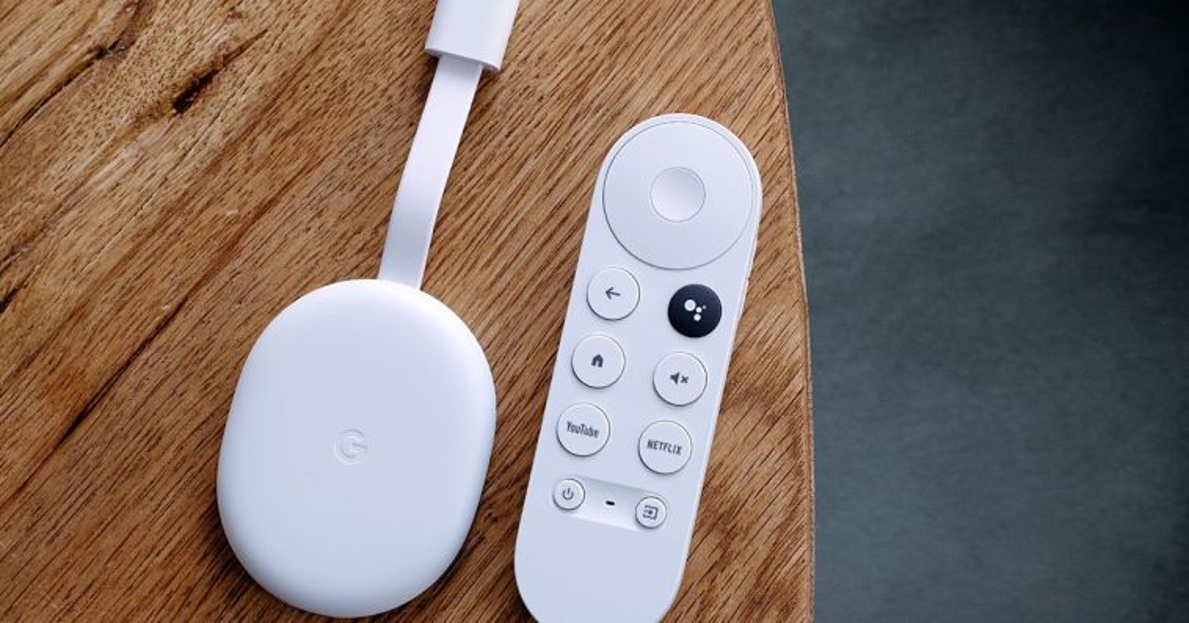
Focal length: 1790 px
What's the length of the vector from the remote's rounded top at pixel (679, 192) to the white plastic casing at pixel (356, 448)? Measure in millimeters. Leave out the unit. 94
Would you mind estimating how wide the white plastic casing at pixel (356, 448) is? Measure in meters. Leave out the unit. 0.059
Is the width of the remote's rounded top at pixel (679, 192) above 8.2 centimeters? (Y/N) N
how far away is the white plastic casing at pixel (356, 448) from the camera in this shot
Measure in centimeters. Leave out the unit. 40.8
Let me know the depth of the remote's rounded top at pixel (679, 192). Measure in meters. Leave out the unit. 0.406
